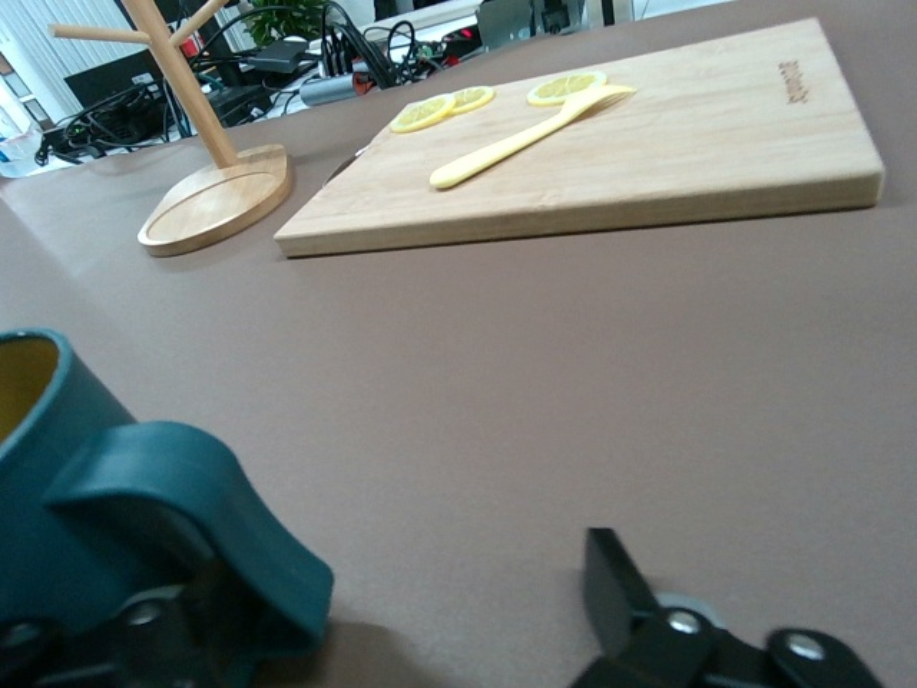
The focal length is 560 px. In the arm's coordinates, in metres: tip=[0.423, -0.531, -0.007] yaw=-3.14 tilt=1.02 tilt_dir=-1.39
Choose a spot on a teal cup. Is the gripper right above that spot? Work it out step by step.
Teal cup: at (119, 505)
Spot straight below the gripper: (432, 566)
Gap right in the picture ≈ -0.034 m
Gap up in the picture ≈ -0.026 m, ignoring height (the point only appears above the landing spot because of the viewpoint)
Picture right, in the arm's axes = (cos(yaw), sin(yaw)) = (cos(-3.14), sin(-3.14)) = (-1.000, -0.002)
Picture up, in the arm's axes = (-sin(yaw), cos(yaw)) = (0.002, -1.000)
Move = gap right × picture right + gap up × picture up = -0.034 × (-1.000, -0.002) + (-0.026) × (0.002, -1.000) = (0.034, 0.026) m
New position = tip + move = (0.423, -0.531) + (0.034, 0.026) = (0.457, -0.505) m
Length of the move = √(0.034² + 0.026²) = 0.043 m
Lined up (within 0.02 m)? 0.043 ≥ 0.02, so no
